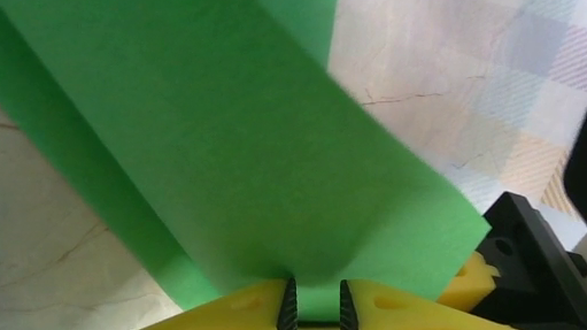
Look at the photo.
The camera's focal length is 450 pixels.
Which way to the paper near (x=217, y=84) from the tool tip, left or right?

Left, I think.

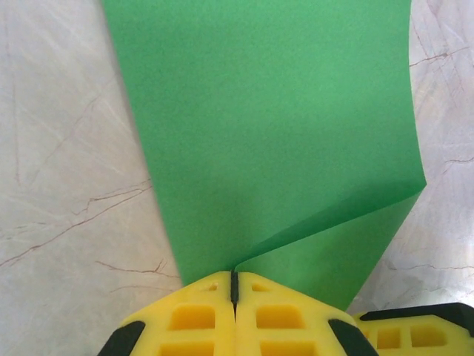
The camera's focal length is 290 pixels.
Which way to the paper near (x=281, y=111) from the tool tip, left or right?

Right, I think.

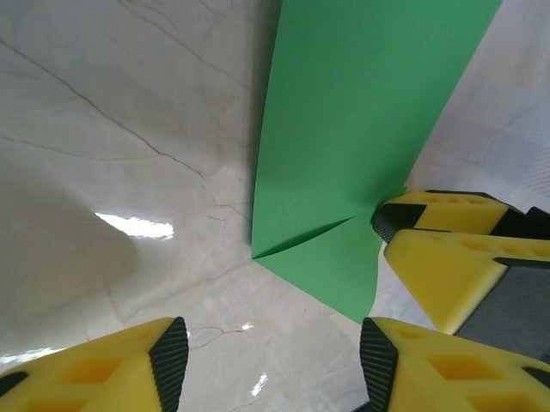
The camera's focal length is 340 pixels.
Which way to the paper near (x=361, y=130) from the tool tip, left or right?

Right, I think.

